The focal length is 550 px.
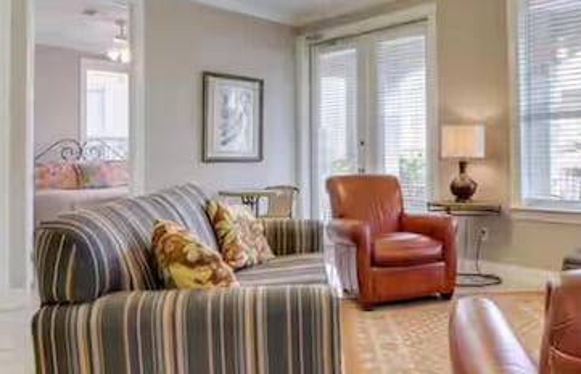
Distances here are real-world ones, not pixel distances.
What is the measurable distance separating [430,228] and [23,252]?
284 centimetres

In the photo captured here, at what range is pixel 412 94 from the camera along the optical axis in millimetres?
5121

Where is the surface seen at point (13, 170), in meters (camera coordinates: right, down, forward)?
(-1.87, -0.13, 3.97)

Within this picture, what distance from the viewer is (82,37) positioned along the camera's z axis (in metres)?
7.26

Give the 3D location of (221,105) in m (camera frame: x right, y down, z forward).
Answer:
(-0.67, -0.81, 5.45)

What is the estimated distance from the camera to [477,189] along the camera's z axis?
4.58 m

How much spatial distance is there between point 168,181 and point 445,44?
277 centimetres

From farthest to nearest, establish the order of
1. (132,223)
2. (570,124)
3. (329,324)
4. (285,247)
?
(570,124)
(285,247)
(132,223)
(329,324)

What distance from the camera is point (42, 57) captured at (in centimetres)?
739

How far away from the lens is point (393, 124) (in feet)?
17.4

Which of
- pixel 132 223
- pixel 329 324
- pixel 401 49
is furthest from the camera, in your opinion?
pixel 401 49

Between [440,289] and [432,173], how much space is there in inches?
55.4

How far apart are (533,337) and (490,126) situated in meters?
2.01

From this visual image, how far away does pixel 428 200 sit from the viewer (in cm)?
498

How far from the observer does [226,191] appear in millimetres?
5479

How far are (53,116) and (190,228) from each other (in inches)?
223

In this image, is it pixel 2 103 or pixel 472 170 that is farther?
pixel 472 170

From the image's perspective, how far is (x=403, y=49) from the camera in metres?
5.18

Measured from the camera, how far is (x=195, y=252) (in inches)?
75.3

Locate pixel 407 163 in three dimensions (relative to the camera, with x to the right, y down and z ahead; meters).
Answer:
(1.14, -0.23, 5.23)

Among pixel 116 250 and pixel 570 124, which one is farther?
pixel 570 124

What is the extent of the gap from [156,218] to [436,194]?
316 centimetres

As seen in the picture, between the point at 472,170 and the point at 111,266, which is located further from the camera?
the point at 472,170
